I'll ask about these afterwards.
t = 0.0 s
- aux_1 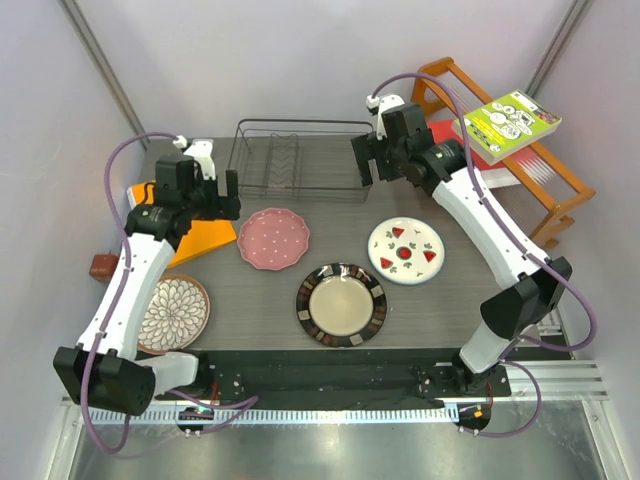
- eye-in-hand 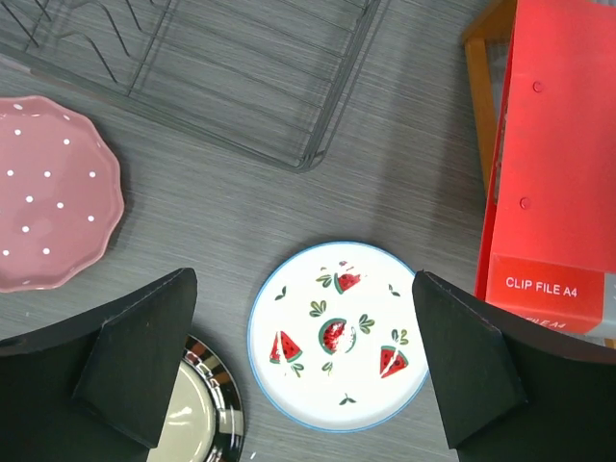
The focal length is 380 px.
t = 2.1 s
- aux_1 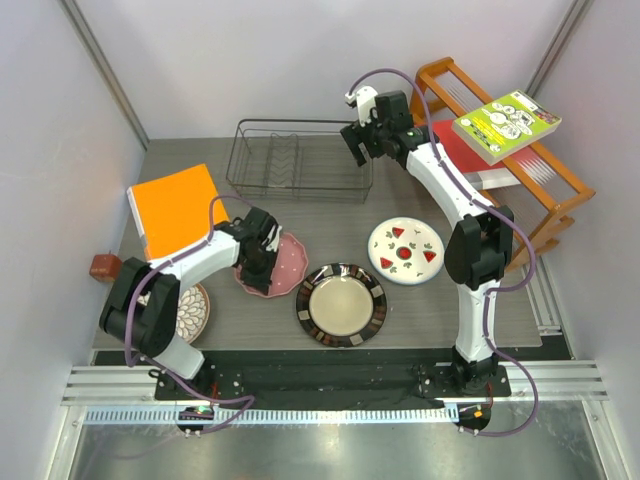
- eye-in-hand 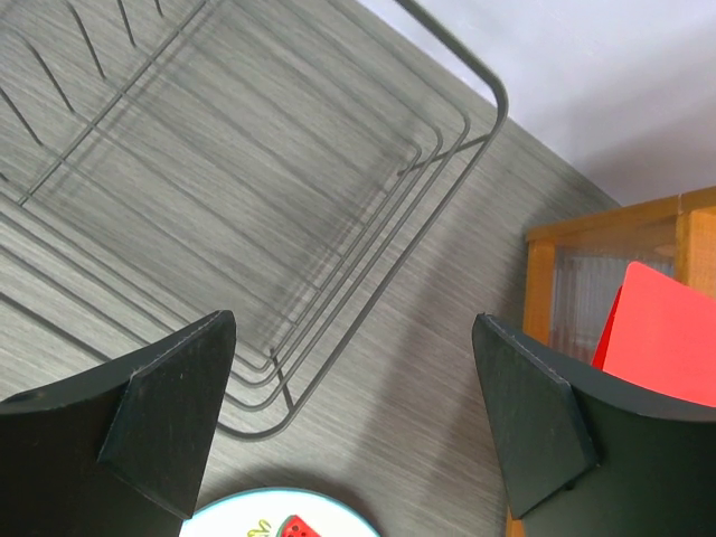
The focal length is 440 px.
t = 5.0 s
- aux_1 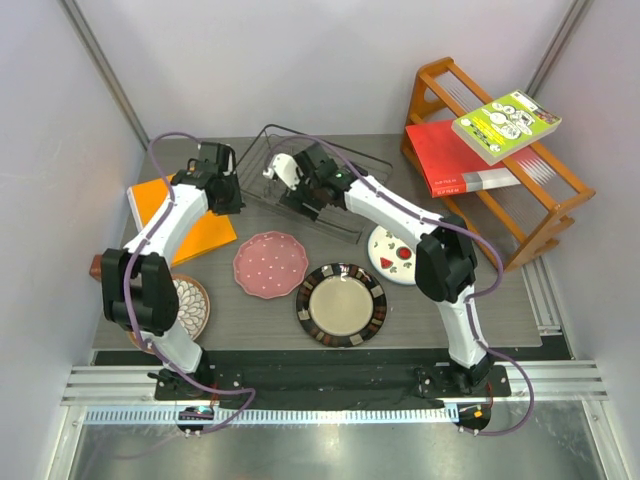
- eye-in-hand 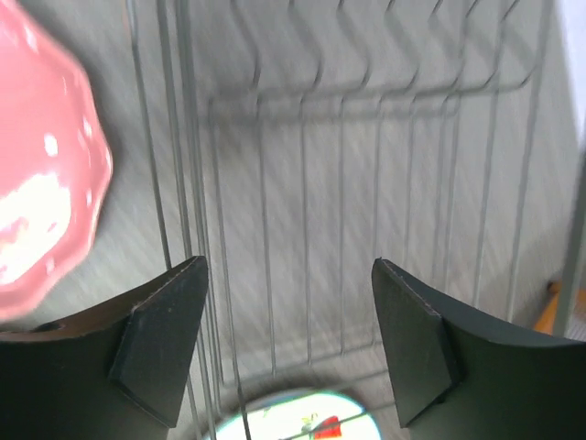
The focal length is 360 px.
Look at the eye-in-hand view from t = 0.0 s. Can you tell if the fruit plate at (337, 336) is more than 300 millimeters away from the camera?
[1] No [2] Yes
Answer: [2] Yes
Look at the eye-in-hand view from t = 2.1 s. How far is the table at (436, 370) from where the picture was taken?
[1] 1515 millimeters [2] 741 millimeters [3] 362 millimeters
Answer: [3] 362 millimeters
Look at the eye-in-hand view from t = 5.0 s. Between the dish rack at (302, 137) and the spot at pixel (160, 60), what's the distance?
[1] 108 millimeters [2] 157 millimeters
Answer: [1] 108 millimeters
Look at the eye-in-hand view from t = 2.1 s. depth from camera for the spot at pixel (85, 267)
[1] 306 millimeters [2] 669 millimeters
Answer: [1] 306 millimeters
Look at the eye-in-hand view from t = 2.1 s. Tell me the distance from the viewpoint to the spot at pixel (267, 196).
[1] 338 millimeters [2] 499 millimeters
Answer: [1] 338 millimeters
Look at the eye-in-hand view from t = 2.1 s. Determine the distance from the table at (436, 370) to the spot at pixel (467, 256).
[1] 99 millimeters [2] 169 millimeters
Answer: [1] 99 millimeters
